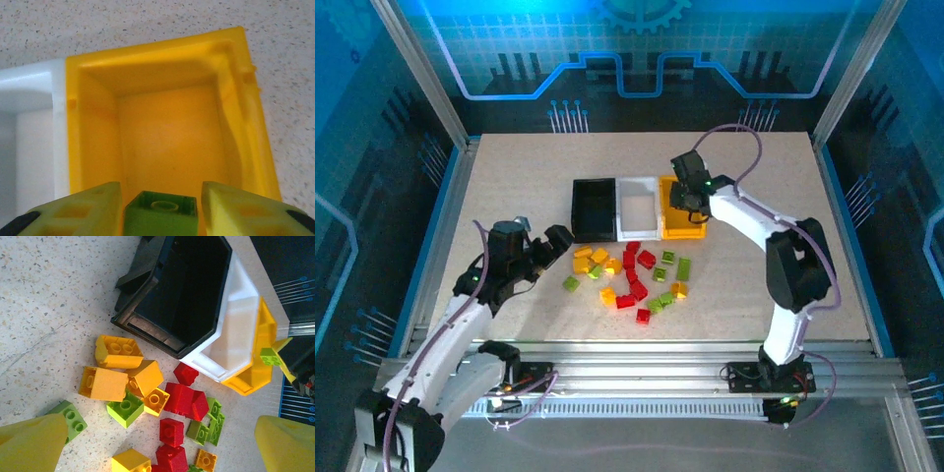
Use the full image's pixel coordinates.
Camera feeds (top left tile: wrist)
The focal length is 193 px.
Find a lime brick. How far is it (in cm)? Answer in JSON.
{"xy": [160, 214], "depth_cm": 8.7}
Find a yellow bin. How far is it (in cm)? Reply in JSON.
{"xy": [74, 123], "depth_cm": 12.4}
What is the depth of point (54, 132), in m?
0.125
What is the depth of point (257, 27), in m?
0.197
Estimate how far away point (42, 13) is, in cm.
23.5
